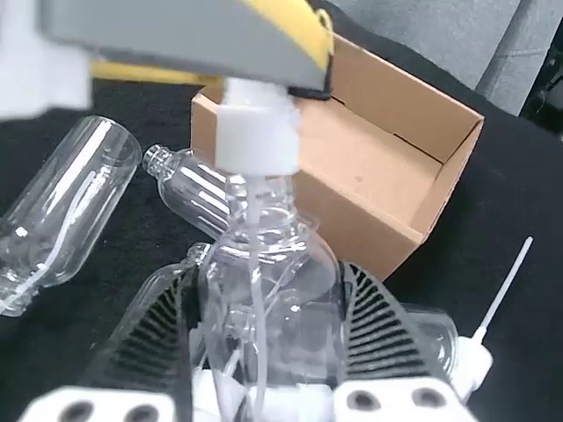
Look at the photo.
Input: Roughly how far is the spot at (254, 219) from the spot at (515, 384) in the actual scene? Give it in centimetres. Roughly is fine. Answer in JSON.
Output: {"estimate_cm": 21}
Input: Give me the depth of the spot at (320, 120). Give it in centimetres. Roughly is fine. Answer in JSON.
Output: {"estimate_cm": 32}
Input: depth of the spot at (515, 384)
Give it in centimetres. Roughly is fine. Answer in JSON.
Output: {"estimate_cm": 22}
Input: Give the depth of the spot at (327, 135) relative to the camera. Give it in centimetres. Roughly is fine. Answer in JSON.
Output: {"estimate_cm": 31}
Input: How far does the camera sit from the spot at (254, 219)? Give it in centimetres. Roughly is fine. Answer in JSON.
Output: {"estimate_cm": 10}
